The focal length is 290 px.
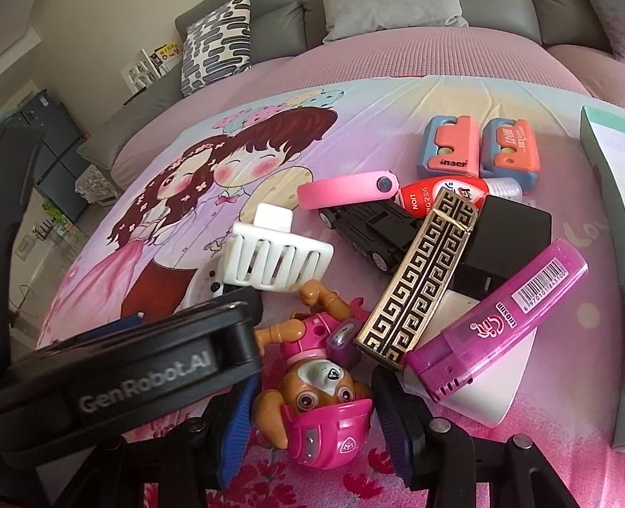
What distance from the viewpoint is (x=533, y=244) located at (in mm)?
99

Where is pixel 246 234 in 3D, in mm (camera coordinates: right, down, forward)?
(-30, -9, 129)

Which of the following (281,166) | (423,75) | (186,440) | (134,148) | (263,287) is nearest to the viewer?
(186,440)

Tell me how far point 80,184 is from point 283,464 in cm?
306.9

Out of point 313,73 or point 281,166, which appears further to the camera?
point 313,73

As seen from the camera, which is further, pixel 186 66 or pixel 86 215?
pixel 86 215

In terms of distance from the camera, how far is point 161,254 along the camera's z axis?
0.24 metres

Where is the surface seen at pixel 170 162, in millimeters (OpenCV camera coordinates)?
(-216, -148, 398)

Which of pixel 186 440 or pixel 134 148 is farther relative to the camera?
pixel 134 148

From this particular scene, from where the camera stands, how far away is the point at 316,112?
0.30m

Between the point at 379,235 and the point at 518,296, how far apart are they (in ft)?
0.24

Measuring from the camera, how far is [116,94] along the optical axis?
5.547 ft

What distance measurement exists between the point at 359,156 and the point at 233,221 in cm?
11.3

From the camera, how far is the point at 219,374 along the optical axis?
0.07m

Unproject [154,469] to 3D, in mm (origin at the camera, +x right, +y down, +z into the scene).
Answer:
(-45, 58, 55)

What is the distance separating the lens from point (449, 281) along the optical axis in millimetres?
106

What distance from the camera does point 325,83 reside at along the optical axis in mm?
427

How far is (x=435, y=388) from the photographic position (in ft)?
0.25

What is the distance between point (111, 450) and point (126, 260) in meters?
0.26

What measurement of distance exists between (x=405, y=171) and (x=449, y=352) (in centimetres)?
14.3

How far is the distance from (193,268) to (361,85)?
0.987ft

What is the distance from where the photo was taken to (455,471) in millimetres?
49

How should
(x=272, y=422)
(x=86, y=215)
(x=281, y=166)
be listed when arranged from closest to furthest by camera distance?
1. (x=272, y=422)
2. (x=281, y=166)
3. (x=86, y=215)
